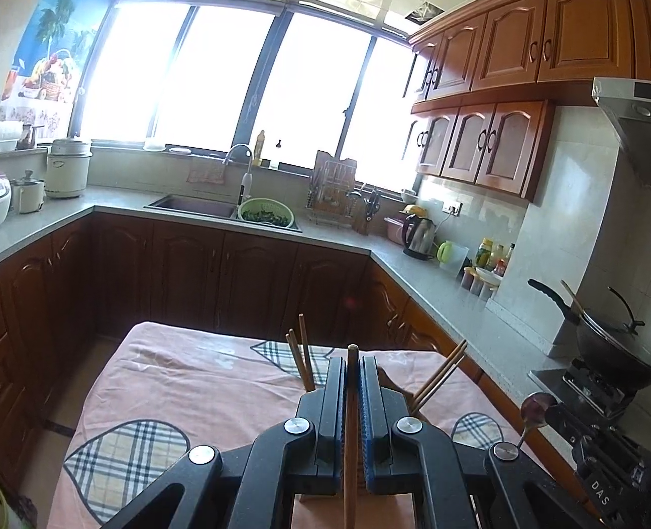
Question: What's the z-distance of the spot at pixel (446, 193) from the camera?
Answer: 76.0 inches.

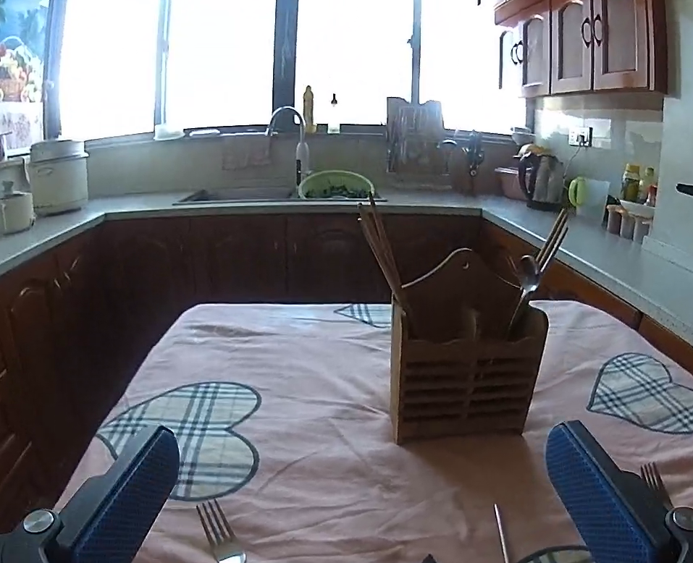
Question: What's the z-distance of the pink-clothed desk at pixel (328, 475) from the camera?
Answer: 16.0 inches.

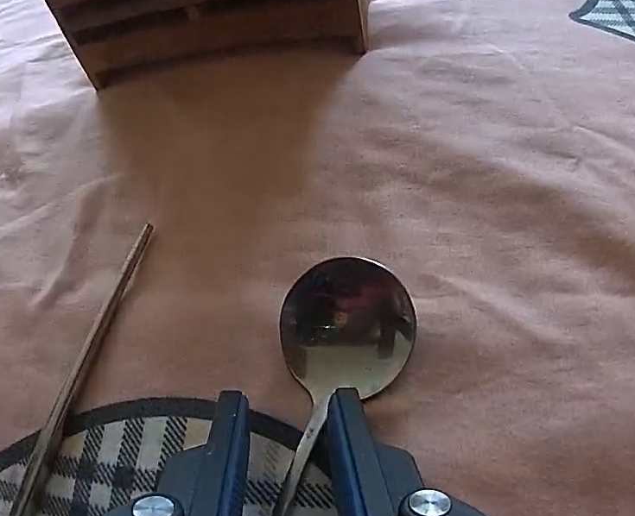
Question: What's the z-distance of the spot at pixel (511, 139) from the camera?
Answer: 6.8 inches.

